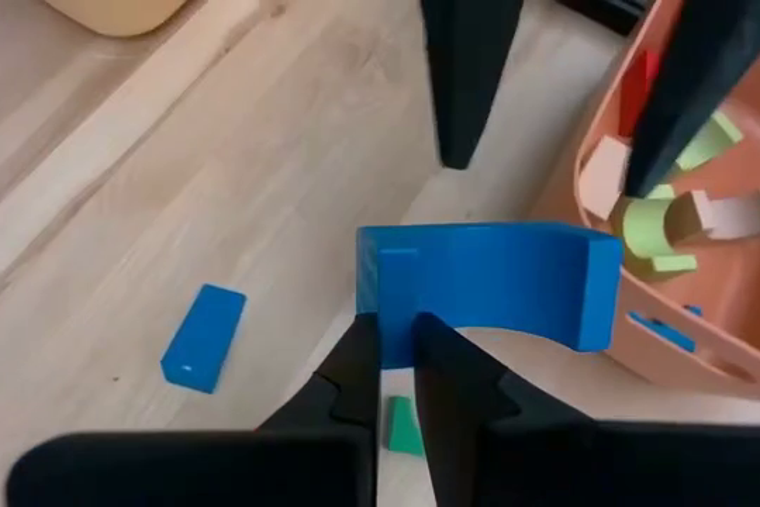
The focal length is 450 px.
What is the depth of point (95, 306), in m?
0.290
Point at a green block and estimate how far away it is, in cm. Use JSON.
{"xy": [404, 434], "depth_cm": 27.4}
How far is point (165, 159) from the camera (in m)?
0.326
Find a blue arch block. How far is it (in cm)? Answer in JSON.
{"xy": [522, 276], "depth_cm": 12.0}
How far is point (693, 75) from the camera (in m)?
0.091
